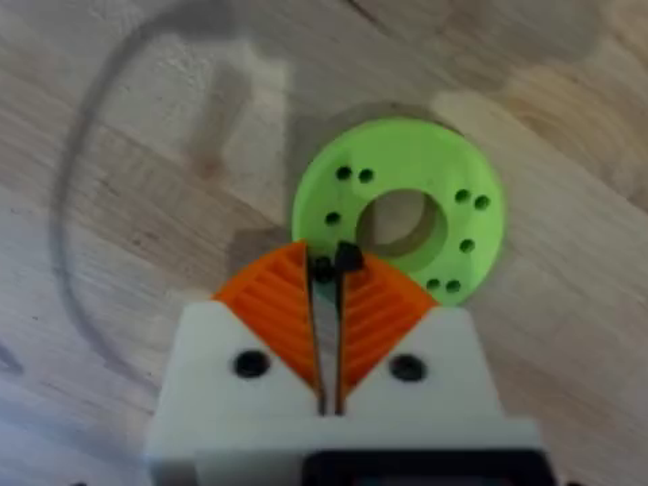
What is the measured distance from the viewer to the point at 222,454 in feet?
0.371

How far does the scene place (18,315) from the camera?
222 mm

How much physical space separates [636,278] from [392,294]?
14.1 centimetres

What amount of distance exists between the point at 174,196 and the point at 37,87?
65 mm

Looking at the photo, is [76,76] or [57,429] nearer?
[76,76]

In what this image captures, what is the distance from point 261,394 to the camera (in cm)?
13.4

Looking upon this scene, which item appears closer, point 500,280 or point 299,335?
point 299,335

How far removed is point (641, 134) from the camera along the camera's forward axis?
0.212 metres

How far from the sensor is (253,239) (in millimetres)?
216

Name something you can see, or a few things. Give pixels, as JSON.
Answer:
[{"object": "green ring-shaped disc", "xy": [401, 201]}]

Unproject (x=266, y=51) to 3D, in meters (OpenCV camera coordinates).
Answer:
(-0.022, -0.074, 0.189)

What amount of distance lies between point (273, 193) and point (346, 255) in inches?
1.81

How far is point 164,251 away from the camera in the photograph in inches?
8.49

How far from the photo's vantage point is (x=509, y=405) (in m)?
0.260

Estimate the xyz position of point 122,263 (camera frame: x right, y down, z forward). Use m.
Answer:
(-0.089, 0.009, 0.216)

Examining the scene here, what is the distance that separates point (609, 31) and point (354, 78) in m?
0.103

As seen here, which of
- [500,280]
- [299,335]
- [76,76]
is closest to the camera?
[299,335]

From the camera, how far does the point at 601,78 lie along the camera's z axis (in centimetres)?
20.2
